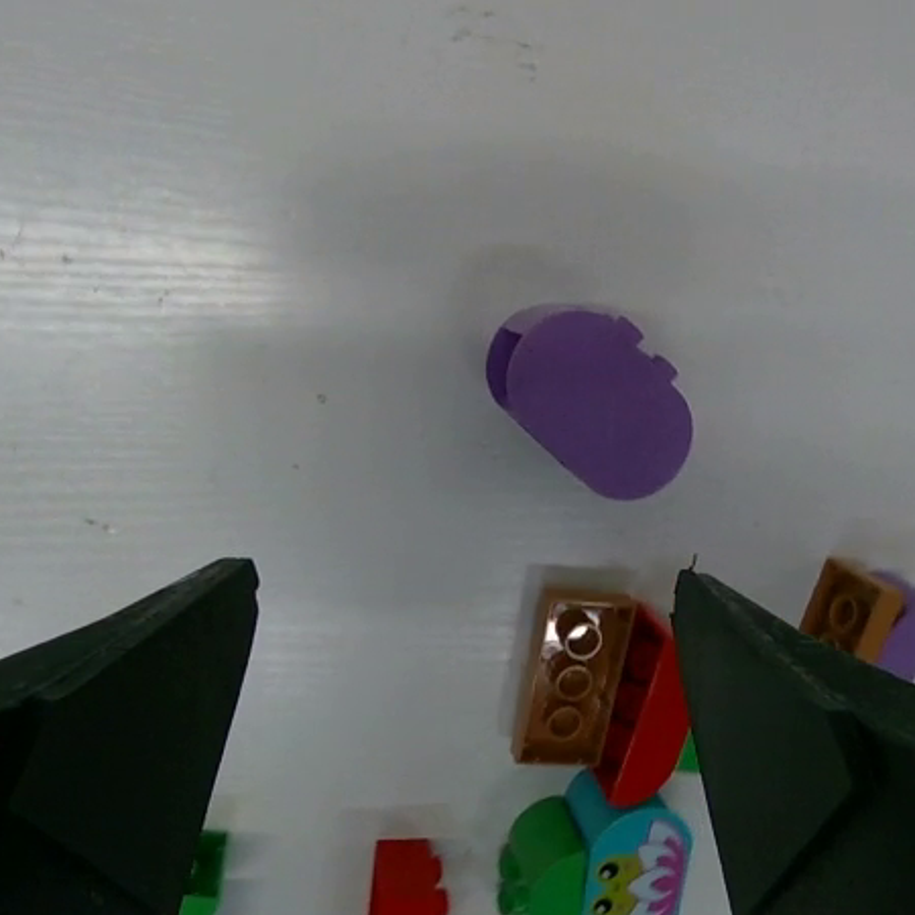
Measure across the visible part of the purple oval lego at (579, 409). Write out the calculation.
Real span ≈ 4.0 cm
Endpoints: (543, 446), (642, 347)
Span in pixels = √((642 − 543)² + (446 − 347)²) = 140 px
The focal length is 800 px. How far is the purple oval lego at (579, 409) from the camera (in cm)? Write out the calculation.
Distance = focal length × real span ÷ span in pixels = 800 × 4.0 ÷ 140 = 22.9 cm
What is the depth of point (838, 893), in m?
0.077
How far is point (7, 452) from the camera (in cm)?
22.9
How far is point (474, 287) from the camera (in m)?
0.243
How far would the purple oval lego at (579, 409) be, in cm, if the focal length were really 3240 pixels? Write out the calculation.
Distance = focal length × real span ÷ span in pixels = 3240 × 4.0 ÷ 140 = 92.6 cm
